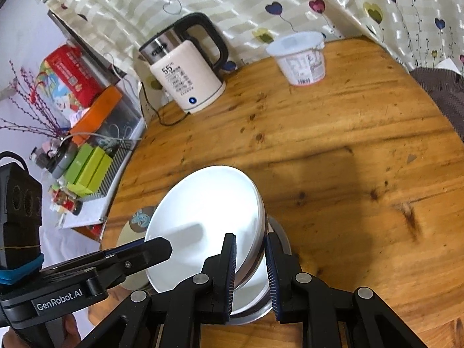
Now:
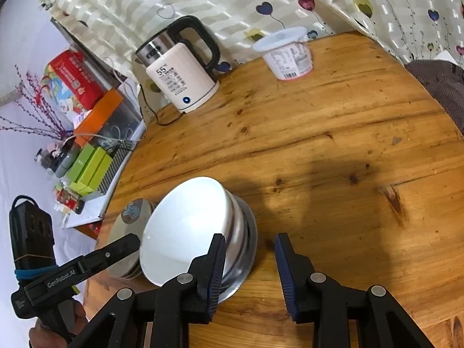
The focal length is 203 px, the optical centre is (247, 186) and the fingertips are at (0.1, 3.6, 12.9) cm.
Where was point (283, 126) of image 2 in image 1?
[300, 136]
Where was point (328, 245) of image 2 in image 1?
[351, 258]
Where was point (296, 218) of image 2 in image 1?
[321, 232]
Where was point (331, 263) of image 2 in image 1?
[353, 275]
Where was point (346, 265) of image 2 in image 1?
[367, 276]
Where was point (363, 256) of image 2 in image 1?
[382, 268]
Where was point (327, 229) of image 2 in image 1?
[350, 243]
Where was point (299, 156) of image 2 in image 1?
[319, 169]
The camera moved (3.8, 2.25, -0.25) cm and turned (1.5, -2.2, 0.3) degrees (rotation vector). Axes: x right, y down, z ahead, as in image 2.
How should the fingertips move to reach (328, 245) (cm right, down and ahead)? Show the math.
Same point in image 1: (351, 258)
Lens distortion: too large to triangulate
Estimated depth ≈ 17.5 cm
Right of the camera ≈ 7.6 cm
Down from the camera ≈ 5.5 cm
Offset = (right, down, depth) − fingertips = (7.6, 5.5, 17.5) − (0.1, 3.6, 12.9) = (7.5, 1.9, 4.6) cm
Between the fingers? no
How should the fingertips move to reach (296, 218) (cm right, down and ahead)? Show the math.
Same point in image 1: (321, 232)
Lens distortion: too large to triangulate
Estimated depth ≈ 20.8 cm
Right of the camera = (x − centre x) × depth ÷ focal length = (296 − 247) × 20.8 ÷ 203 = 5.0 cm
Down from the camera = (y − centre y) × depth ÷ focal length = (218 − 186) × 20.8 ÷ 203 = 3.3 cm
Offset = (right, down, depth) − fingertips = (5.0, 3.3, 20.8) − (0.1, 3.6, 12.9) = (4.9, -0.3, 7.9) cm
Between the fingers? no
